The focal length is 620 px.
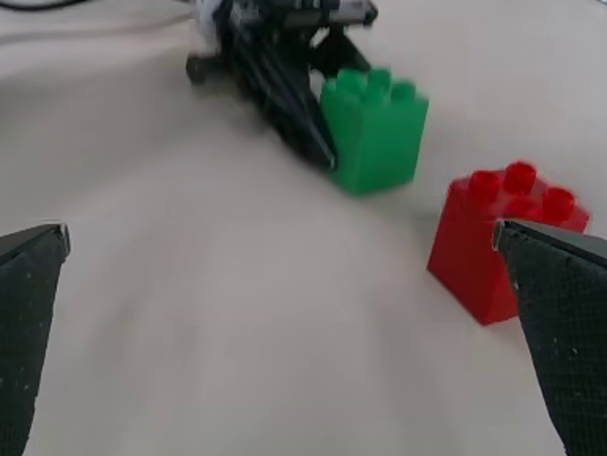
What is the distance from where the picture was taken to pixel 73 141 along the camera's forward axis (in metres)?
0.269

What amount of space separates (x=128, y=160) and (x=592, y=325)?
0.709 feet

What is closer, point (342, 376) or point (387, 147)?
point (342, 376)

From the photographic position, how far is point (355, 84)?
0.255 m

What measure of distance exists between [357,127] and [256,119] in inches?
2.73

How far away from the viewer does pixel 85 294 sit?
0.196m

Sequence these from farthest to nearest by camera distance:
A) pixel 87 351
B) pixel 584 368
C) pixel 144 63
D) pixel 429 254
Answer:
pixel 144 63 → pixel 429 254 → pixel 87 351 → pixel 584 368

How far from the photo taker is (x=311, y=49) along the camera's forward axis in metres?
0.298

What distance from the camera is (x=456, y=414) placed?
17.6 centimetres

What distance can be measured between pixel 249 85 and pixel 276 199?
0.081 m

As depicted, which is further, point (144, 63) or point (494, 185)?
point (144, 63)

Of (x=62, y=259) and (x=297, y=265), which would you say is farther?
(x=297, y=265)

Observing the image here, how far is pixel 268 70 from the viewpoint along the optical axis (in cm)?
27.6

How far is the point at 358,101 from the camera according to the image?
25.0 cm

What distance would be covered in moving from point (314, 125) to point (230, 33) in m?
0.074

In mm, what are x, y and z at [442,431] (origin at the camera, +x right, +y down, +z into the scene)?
(36, 54, 171)

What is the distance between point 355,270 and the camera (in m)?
0.221

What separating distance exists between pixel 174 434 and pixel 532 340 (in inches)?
3.90

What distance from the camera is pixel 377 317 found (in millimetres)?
203

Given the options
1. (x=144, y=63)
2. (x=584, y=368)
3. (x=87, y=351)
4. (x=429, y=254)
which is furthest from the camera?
(x=144, y=63)

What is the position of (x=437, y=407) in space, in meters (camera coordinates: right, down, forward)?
(0.037, 0.049, 0.177)

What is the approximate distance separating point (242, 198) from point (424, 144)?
0.325ft

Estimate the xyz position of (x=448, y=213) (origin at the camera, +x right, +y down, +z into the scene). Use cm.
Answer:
(4.8, -0.5, 21.2)
